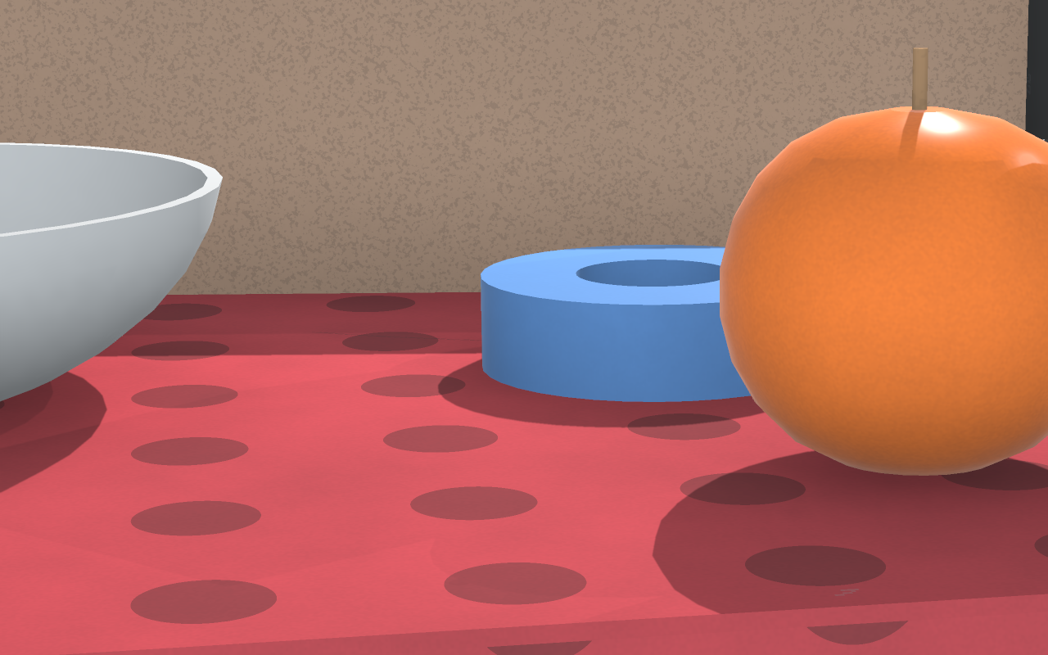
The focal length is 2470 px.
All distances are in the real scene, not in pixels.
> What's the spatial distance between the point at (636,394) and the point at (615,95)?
12.7 cm
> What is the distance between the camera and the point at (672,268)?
52.1 cm
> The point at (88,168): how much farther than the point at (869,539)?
16.1 cm
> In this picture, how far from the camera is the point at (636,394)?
47.5 cm
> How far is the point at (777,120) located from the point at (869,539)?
21.9 cm
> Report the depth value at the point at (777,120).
58.3 cm
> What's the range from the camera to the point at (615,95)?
58.3 cm
